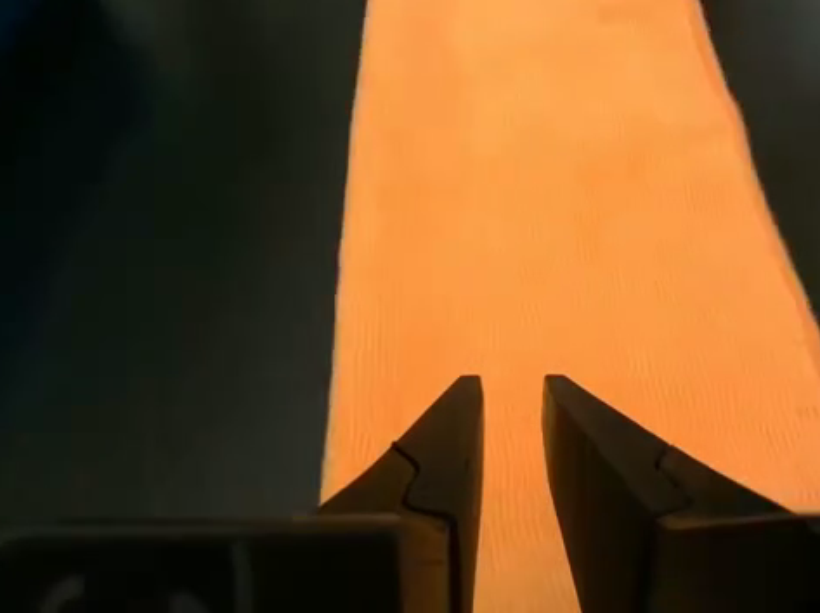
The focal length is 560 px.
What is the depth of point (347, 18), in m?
0.247
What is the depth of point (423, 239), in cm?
19.1
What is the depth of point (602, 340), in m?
0.176
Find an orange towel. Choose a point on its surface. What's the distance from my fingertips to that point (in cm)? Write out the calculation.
Where the fingertips would meet: pixel (515, 405), depth ≈ 11.0 cm
Orange towel: pixel (560, 250), depth ≈ 19.1 cm
Forward = object depth − fingertip depth = 19.1 − 11.0 = 8.1 cm
Right of the fingertips ≈ 2.3 cm
Down from the fingertips ≈ -3.9 cm
Straight-line distance = √(forward² + right² + down²) = √(8.1² + 2.3² + (-3.9)²) = 9.3 cm
